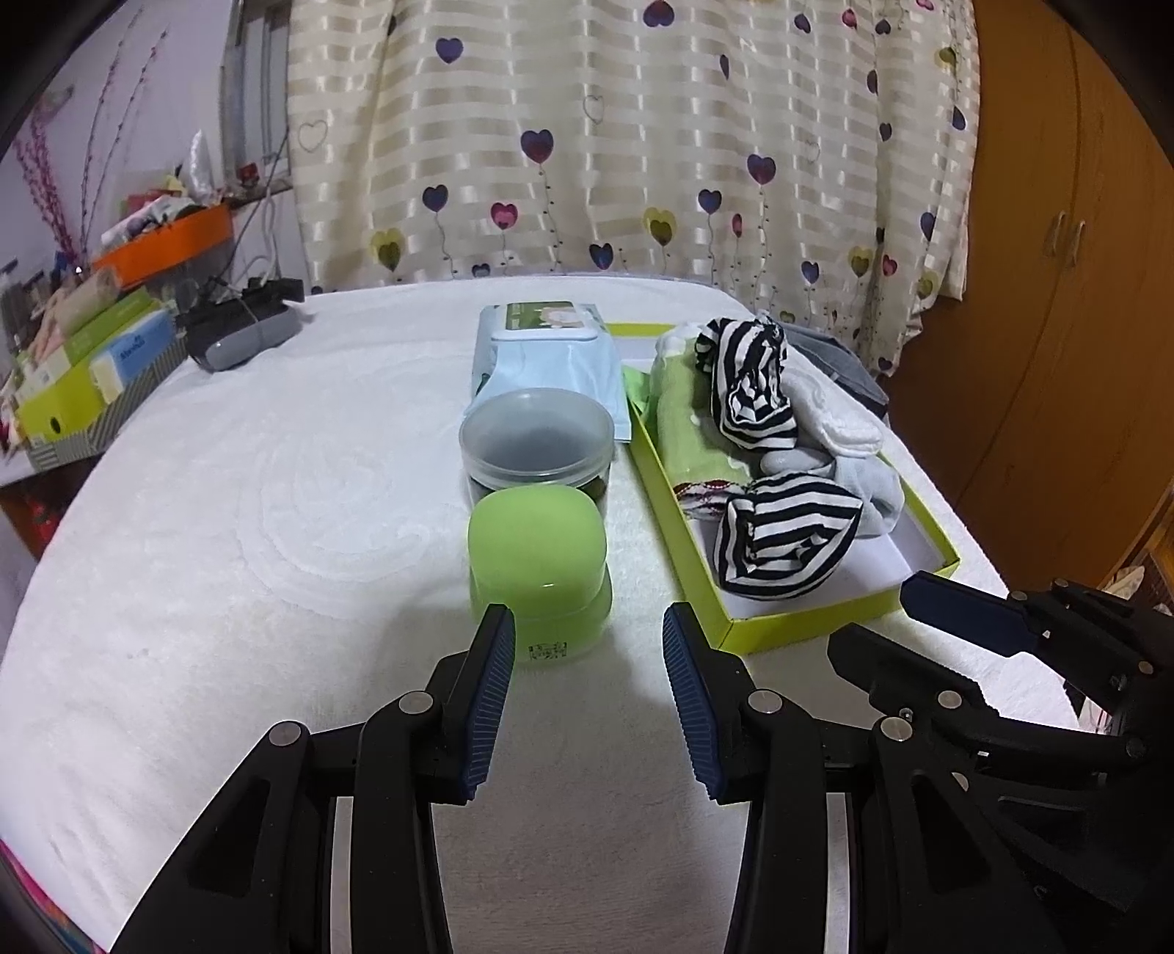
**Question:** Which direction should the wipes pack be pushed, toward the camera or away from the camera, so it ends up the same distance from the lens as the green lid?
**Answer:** toward the camera

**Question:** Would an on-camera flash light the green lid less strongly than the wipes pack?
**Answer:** no

